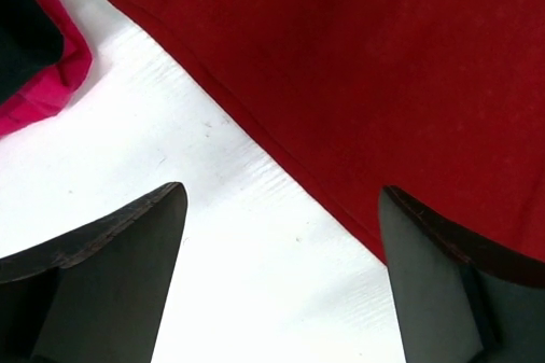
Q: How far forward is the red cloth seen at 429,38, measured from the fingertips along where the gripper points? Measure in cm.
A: Around 7.9 centimeters to go.
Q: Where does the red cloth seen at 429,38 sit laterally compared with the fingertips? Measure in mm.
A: For the red cloth seen at 429,38: 66 millimeters right.
